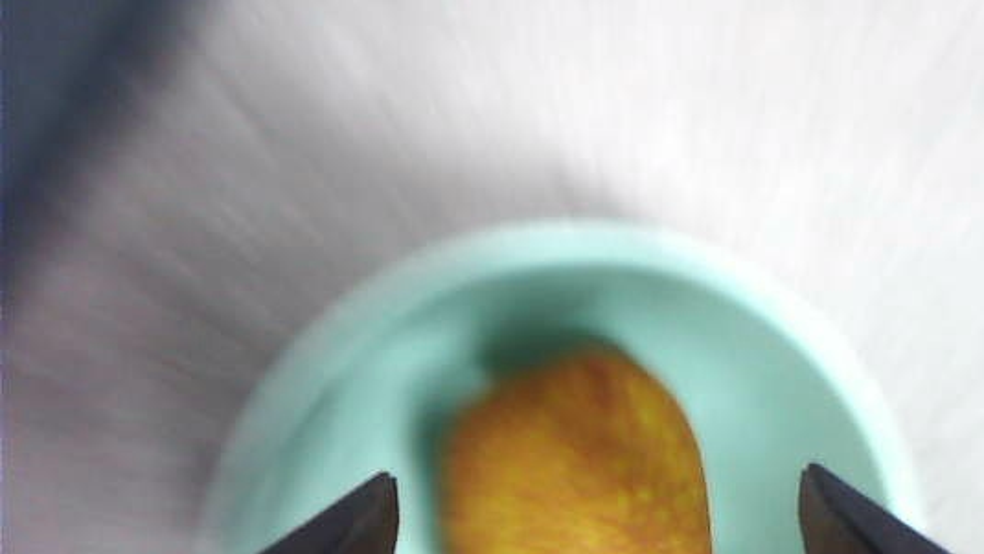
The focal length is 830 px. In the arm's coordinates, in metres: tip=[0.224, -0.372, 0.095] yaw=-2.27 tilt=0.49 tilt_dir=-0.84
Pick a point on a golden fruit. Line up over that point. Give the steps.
Golden fruit: at (578, 532)
Going straight down, the gripper lands at: (595, 473)
Error right in the image ≈ -0.003 m
Error up in the image ≈ -0.010 m
Image right, in the arm's axes = (cos(yaw), sin(yaw)) = (cos(-2.27), sin(-2.27)) = (-0.644, -0.765)
Image up, in the arm's axes = (-sin(yaw), cos(yaw)) = (0.765, -0.644)
Move = error right × image right + error up × image up = -0.003 × (-0.644, -0.765) + (-0.010) × (0.765, -0.644) = (-0.006, 0.009) m
Goal = tip + move = (0.224, -0.372) + (-0.006, 0.009) = (0.218, -0.363) m
Distance to move = √((-0.006)² + 0.009²) = 0.011 m
Lined up already (within 0.02 m)? 0.011 < 0.02, so yes
